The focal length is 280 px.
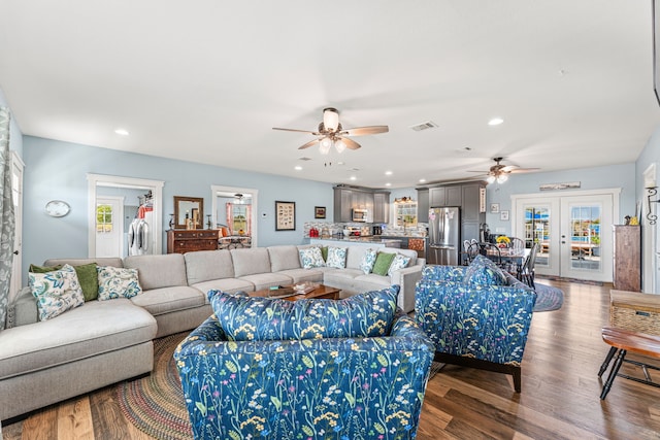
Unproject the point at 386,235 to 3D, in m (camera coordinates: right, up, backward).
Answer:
(1.94, -0.53, -9.77)

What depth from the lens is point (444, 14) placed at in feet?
5.50

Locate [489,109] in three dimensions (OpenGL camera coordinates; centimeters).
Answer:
(171, 118, -303)

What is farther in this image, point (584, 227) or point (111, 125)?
point (584, 227)

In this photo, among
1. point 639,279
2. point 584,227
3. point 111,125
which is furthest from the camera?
point 584,227

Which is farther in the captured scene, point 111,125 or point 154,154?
point 154,154

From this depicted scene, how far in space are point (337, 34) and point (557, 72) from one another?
6.01ft

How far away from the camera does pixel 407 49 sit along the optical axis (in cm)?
201

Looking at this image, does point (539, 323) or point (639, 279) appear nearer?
point (539, 323)

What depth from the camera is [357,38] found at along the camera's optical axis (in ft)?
6.23

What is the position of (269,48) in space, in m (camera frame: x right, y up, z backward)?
(-0.43, 1.22, -2.02)

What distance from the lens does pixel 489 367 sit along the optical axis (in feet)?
7.38

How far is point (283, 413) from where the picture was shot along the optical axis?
1199 millimetres

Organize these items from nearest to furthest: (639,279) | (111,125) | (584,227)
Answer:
(111,125), (639,279), (584,227)

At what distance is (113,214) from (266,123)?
6957mm

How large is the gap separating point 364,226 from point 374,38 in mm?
8231

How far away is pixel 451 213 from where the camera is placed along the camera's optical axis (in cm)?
765

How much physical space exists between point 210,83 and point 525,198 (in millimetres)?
7570

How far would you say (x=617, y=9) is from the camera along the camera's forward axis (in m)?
1.62

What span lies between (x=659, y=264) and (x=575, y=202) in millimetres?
3478

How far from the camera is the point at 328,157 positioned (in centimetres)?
543

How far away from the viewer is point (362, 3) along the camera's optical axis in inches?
63.2

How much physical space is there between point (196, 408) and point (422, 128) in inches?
142
